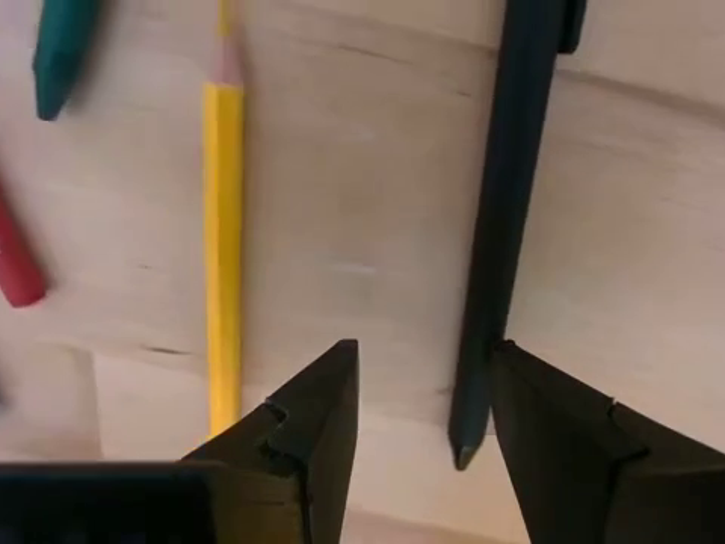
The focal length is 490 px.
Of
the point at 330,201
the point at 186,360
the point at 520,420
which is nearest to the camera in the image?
the point at 520,420

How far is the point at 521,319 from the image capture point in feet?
0.373

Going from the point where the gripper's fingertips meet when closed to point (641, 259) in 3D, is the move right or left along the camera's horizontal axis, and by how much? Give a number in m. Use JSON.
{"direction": "right", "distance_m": 0.046}

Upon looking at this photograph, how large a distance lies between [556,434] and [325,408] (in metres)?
0.035

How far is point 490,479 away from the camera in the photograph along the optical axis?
0.138 meters

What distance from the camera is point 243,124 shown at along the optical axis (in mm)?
100

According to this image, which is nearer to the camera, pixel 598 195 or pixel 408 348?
pixel 598 195

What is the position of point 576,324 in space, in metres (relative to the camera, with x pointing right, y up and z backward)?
(0.050, -0.012, -0.113)

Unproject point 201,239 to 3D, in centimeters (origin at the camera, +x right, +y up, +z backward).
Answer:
(-3.6, 0.7, -11.3)

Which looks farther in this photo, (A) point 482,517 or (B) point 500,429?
(A) point 482,517

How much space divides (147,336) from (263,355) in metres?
0.030

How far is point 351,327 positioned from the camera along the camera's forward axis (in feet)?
0.393

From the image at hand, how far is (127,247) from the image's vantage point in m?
0.116

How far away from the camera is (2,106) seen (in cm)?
10.4

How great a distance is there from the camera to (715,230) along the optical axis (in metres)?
0.099

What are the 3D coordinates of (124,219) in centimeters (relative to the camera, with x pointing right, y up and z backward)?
(-5.4, 1.2, -11.3)

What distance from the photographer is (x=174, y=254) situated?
0.379 ft

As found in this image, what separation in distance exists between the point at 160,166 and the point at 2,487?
0.082 m

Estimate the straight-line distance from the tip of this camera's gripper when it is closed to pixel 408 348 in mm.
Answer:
13

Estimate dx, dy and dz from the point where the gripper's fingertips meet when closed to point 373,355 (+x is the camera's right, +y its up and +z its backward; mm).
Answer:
(-12, -2, -14)

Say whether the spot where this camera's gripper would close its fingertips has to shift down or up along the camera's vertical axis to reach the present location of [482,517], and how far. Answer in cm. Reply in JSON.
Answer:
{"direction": "down", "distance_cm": 5.5}

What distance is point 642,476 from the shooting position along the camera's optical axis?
0.175 ft

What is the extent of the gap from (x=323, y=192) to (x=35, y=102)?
6.2 centimetres

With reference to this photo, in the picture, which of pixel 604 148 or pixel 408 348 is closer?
pixel 604 148

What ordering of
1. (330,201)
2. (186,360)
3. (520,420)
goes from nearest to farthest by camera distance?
(520,420), (330,201), (186,360)

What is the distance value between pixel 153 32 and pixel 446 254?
7.3 cm
